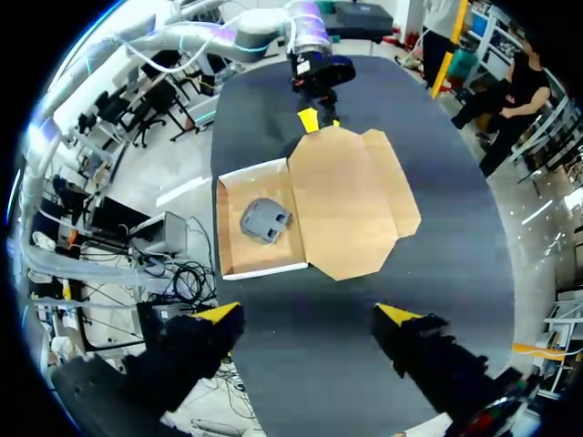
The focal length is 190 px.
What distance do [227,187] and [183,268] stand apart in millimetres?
922

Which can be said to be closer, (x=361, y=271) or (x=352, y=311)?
(x=361, y=271)

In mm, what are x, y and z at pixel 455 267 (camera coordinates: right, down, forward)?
(303, 68, 294)

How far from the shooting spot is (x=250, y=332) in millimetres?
306

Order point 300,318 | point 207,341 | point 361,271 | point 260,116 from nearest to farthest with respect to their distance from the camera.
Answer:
1. point 207,341
2. point 361,271
3. point 300,318
4. point 260,116

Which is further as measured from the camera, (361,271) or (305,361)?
(305,361)

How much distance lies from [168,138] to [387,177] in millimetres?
2379

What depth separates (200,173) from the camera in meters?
1.337

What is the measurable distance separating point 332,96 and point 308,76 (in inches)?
2.68

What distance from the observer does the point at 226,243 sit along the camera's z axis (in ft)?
1.095

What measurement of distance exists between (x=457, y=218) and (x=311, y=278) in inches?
13.32

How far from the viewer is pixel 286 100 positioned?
0.437 metres

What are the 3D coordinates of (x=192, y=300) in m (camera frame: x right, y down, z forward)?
(-0.682, 0.409, 0.966)

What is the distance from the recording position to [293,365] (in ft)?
0.935

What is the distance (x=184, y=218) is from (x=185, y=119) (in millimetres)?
1351

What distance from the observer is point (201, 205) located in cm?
125.1

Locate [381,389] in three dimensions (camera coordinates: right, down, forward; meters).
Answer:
(0.147, 0.299, 0.253)

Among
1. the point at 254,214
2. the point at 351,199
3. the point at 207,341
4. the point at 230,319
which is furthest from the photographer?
the point at 254,214

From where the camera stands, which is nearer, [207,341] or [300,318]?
[207,341]

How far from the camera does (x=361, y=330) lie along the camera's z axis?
0.950ft

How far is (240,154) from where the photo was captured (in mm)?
402

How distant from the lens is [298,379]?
10.91 inches

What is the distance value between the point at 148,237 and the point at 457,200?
4.609 ft
